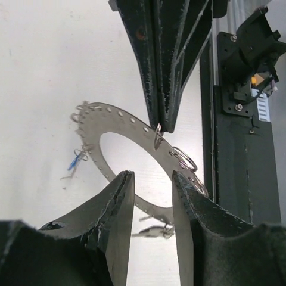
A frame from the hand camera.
Query: I'm trying to tell which is farther from the camera, the blue key at column 75, row 160 or the black base rail at column 236, row 148.
Result: the black base rail
Query: What's the camera's distance to the point at column 119, row 233?
Result: 91 mm
Query: Depth to the point at column 23, row 18, please.
Result: 466 mm
Query: Estimate how far from the lens the point at column 15, row 198 is.
Result: 377 mm
